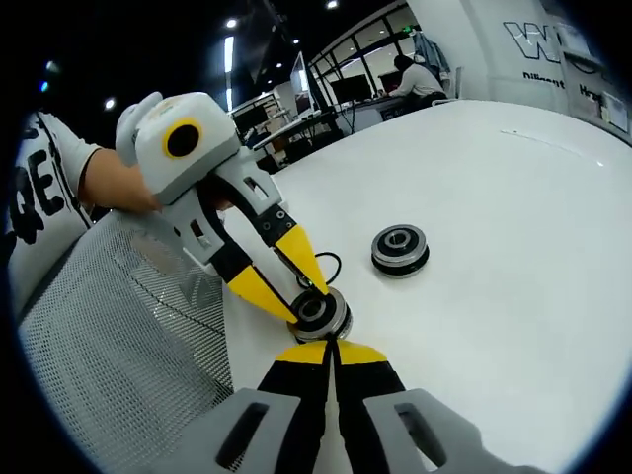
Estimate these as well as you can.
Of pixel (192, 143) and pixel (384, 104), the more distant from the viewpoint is pixel (384, 104).
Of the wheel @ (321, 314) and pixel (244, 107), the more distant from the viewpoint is pixel (244, 107).
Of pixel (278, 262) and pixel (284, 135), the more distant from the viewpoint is pixel (284, 135).
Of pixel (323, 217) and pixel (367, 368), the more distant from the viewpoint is pixel (323, 217).
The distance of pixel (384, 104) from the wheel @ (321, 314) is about 2152 millimetres.
